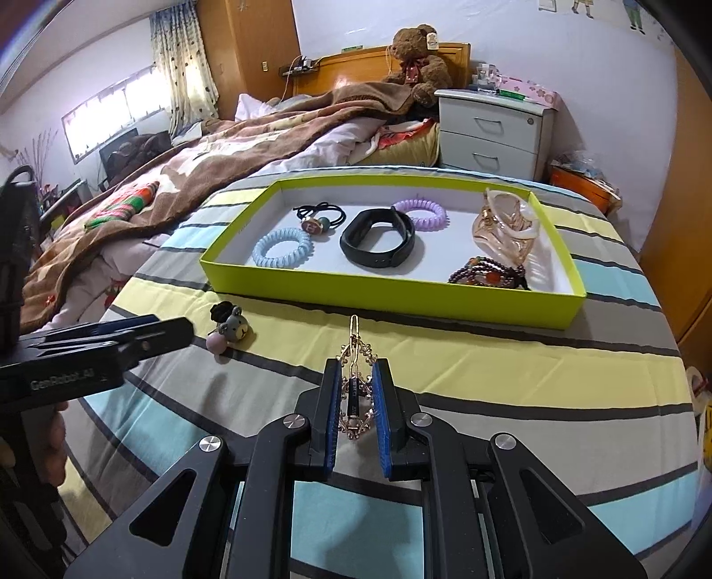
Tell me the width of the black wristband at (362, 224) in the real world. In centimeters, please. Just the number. 5.8
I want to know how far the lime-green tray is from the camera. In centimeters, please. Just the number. 16.5
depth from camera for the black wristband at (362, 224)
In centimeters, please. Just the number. 21.9
